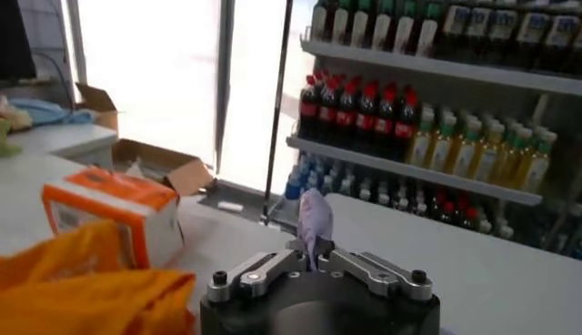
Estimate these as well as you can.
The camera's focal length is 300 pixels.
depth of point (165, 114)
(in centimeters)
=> Around 209.9 cm.
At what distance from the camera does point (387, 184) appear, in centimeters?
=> Around 128.3 cm.
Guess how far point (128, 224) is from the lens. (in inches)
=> Around 12.9 in.
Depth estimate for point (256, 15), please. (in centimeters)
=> Around 171.5 cm.
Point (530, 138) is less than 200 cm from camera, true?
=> Yep.
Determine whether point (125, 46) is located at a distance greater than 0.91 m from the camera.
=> Yep.
